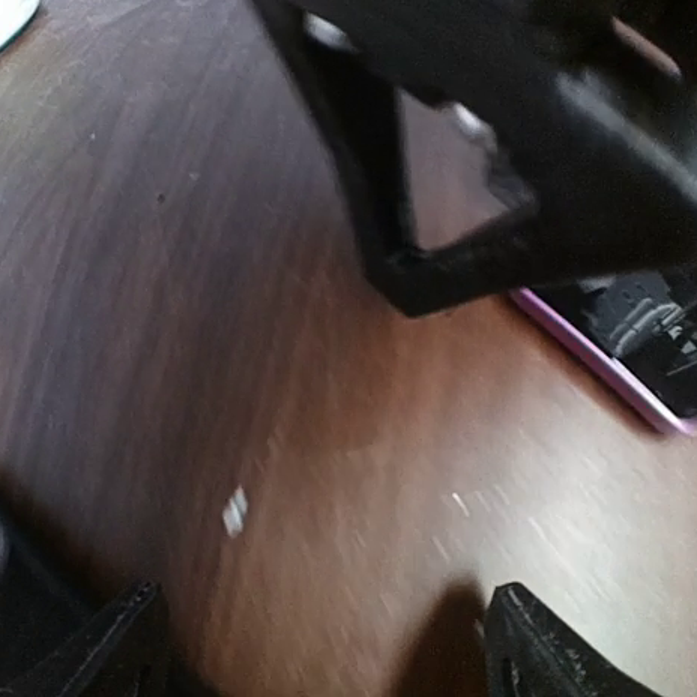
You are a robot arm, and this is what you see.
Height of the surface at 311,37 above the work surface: 79 millimetres
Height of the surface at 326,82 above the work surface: 73 millimetres
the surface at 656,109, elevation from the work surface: 91 millimetres
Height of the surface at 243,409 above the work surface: 0 millimetres
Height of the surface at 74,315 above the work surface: 0 millimetres
